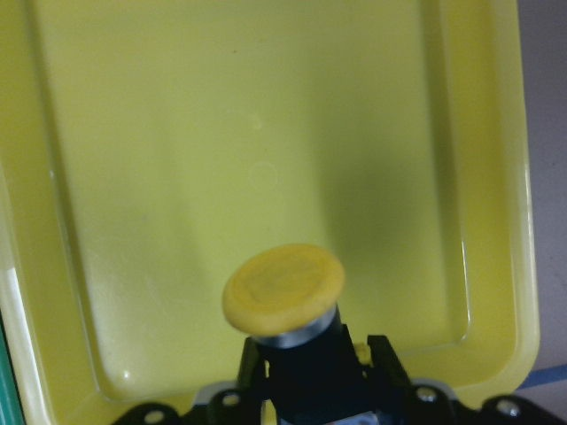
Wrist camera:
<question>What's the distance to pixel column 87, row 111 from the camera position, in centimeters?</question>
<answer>Approximately 21.2 cm.</answer>
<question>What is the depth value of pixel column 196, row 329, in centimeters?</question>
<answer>Approximately 22.8 cm.</answer>
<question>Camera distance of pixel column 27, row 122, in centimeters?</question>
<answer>Approximately 20.1 cm.</answer>
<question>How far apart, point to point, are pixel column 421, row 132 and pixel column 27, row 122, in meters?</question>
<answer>Approximately 0.203 m.</answer>
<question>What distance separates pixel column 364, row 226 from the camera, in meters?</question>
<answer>Approximately 0.229 m.</answer>
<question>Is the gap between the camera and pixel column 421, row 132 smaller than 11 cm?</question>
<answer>No.</answer>
